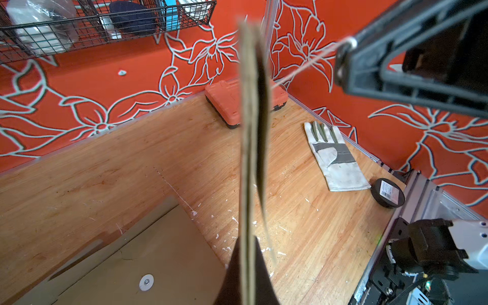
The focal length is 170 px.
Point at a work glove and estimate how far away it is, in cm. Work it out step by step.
Position in the image: (338, 164)
Endpoints: (313, 122), (351, 190)
Apparent size = sqrt((351 - 313)^2 + (190 - 122)^2) = 78 px
True size: about 25.2 cm
Depth = focal length * true size / apparent size = 170 * 25.2 / 78 = 54.9 cm
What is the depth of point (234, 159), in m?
0.520
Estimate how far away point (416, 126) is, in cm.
52.9
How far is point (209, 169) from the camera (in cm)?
49.0
